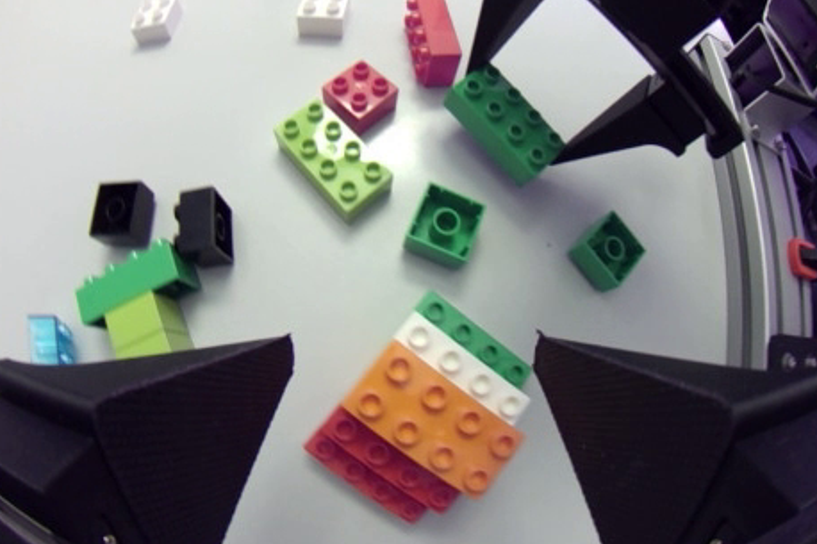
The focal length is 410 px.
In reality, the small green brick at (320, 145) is 1.2 inches wide.
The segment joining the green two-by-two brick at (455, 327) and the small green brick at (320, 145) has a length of 4.4 inches.
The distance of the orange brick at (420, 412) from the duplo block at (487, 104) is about 5.8 inches.
